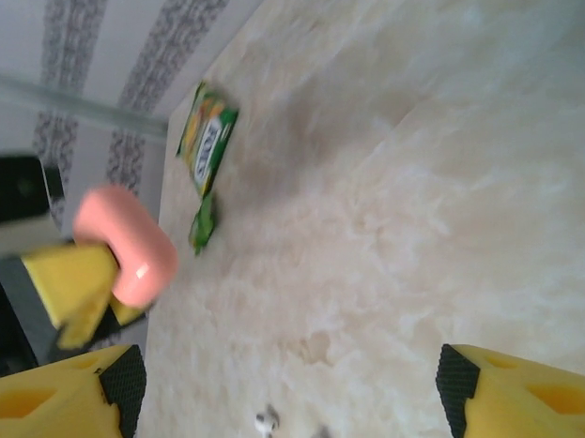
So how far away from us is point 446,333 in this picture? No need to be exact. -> 21 centimetres.
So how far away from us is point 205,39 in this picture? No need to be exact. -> 57 centimetres.
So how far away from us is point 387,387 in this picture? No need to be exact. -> 24 centimetres.
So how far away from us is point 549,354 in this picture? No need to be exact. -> 17 centimetres.
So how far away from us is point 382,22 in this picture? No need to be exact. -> 29 centimetres.
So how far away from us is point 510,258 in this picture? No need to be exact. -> 19 centimetres.
